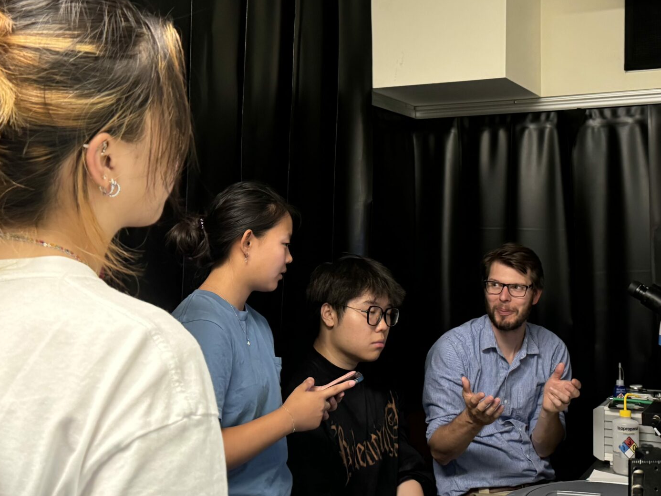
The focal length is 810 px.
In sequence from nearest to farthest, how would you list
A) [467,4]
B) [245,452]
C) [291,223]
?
[245,452] → [291,223] → [467,4]

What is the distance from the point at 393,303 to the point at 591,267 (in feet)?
3.93

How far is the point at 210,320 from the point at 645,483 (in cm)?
106

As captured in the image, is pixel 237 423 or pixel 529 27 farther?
pixel 529 27

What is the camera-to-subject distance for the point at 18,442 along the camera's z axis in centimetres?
67

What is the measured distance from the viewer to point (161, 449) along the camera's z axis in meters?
0.66

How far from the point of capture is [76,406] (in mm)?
656

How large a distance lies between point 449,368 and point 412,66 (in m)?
1.18

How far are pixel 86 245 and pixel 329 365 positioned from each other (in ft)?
5.35

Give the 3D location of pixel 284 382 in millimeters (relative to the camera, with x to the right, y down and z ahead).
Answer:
(-139, 417, 2629)

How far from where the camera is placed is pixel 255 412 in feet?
6.62

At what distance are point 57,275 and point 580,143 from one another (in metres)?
2.92

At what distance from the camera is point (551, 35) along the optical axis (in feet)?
10.9

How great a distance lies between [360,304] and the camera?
7.74ft

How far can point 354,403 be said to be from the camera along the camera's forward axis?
237cm

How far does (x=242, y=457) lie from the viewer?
1.83 meters

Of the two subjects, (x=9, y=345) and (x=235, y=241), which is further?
(x=235, y=241)

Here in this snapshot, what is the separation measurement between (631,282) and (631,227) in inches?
12.6

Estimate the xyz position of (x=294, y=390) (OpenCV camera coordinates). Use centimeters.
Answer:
(-8, 35, 207)

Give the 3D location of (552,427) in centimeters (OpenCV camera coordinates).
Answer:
(74, 59, 268)

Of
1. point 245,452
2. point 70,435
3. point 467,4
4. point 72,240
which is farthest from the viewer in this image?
point 467,4

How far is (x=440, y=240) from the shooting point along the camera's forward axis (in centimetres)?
357

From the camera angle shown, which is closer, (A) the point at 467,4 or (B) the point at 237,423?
(B) the point at 237,423
